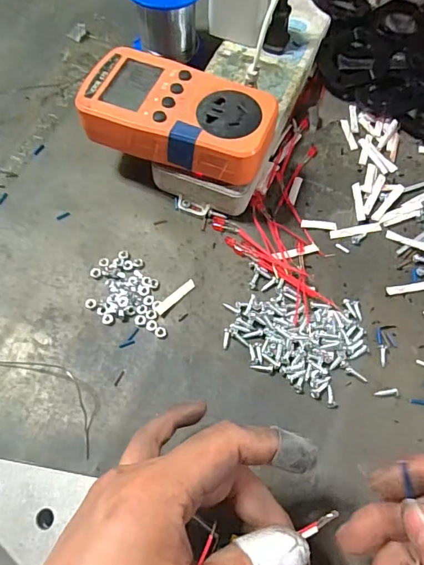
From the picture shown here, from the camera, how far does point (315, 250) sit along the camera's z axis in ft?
1.037

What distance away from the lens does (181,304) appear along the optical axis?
0.965ft

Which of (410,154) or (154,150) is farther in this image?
(410,154)

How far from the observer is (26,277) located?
304 millimetres

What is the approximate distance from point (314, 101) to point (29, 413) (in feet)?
1.142

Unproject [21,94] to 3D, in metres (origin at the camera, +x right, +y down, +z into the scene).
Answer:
(-0.174, -0.171, 0.393)

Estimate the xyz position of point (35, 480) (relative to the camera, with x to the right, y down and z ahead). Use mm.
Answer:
(-95, 107, 232)

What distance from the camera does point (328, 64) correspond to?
39.3 centimetres

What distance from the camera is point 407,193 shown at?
13.58 inches

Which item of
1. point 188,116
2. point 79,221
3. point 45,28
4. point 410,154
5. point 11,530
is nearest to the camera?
point 11,530

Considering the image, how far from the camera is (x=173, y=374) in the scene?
10.77 inches

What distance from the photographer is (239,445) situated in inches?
6.67

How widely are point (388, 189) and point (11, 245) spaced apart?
0.291 meters

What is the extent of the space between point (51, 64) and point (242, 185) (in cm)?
25.0

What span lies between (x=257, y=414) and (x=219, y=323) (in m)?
0.063

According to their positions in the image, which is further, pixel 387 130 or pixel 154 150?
pixel 387 130

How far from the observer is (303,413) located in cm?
26.4

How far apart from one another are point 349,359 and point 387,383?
0.092 feet

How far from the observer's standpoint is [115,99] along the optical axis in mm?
292

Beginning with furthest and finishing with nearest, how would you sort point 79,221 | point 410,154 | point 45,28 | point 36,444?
point 45,28 > point 410,154 > point 79,221 > point 36,444

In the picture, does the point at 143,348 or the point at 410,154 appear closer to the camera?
the point at 143,348

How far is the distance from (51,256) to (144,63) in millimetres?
154

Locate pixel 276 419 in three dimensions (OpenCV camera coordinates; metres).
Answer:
(0.039, 0.083, 0.262)
